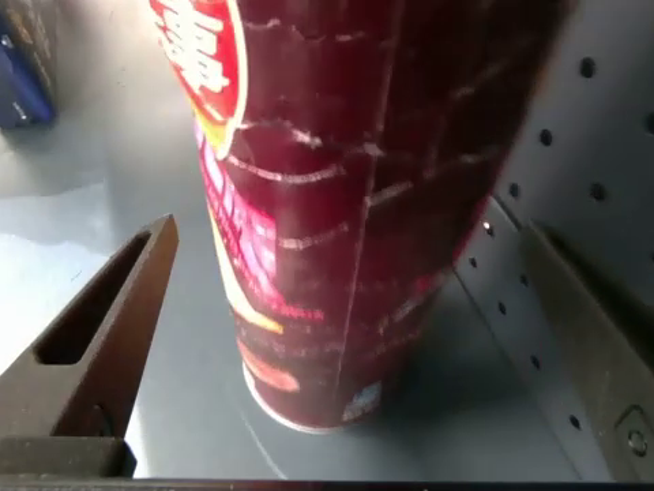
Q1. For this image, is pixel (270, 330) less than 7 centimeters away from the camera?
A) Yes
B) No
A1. B)

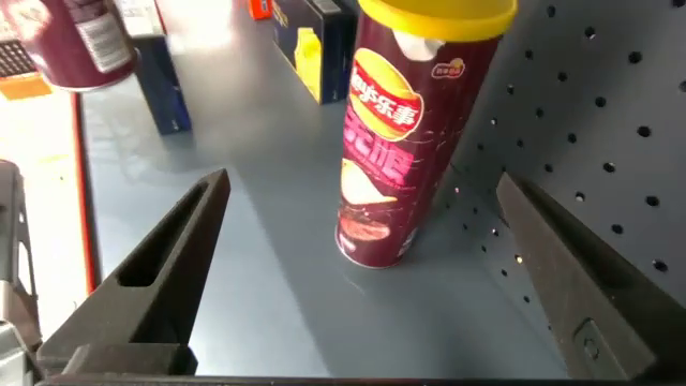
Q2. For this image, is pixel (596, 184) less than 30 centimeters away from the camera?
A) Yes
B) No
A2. A)

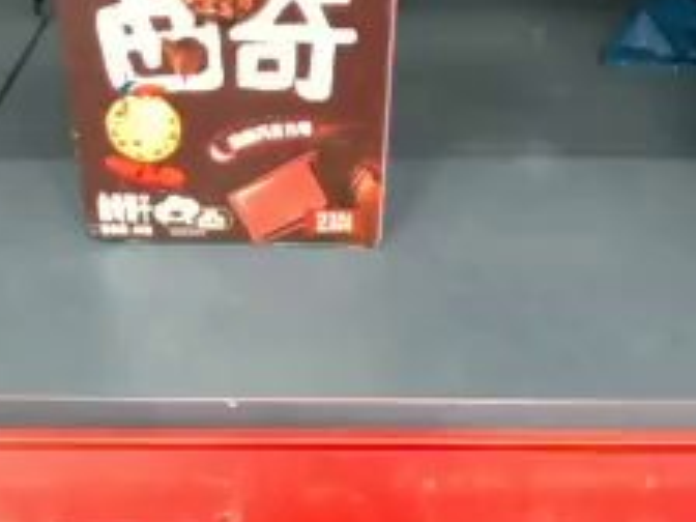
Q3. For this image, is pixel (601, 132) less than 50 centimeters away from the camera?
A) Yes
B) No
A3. A)

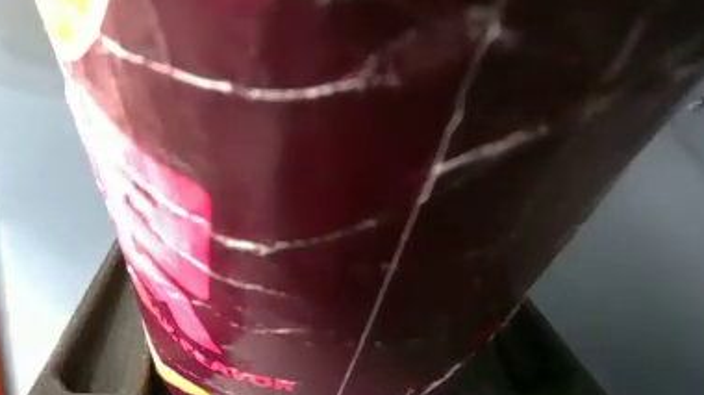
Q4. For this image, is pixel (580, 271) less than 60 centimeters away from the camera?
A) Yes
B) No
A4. A)

